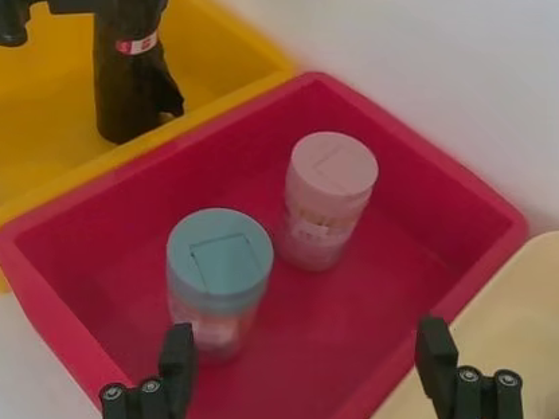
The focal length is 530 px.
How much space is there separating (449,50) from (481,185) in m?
0.085

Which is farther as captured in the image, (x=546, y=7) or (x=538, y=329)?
(x=538, y=329)

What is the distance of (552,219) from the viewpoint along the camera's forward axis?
32.4cm

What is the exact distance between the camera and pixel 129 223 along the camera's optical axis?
0.307 m

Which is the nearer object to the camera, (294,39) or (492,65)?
(492,65)

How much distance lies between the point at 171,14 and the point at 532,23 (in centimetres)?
26.7

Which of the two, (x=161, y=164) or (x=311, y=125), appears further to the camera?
(x=311, y=125)

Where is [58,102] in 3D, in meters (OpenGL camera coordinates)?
(-0.167, 0.081, -0.401)

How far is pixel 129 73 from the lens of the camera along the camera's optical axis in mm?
335

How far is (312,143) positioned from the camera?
11.91 inches

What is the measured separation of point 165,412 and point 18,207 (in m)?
0.162

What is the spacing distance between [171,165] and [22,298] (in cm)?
10.9

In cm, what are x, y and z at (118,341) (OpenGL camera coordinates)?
(-9.0, -7.4, -29.3)

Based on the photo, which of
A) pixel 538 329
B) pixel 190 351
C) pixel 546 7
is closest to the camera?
pixel 190 351

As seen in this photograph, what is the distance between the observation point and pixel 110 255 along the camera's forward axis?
0.313 meters

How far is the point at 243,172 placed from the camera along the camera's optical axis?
0.365m

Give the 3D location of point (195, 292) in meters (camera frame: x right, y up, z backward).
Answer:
(-0.037, -0.037, -0.233)

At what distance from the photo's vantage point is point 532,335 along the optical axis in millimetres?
337

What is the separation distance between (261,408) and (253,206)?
0.138 meters

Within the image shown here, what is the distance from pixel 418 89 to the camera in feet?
1.130

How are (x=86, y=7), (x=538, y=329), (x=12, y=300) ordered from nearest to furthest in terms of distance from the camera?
1. (x=86, y=7)
2. (x=12, y=300)
3. (x=538, y=329)

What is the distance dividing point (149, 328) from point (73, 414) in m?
0.059

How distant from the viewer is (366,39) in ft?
1.157
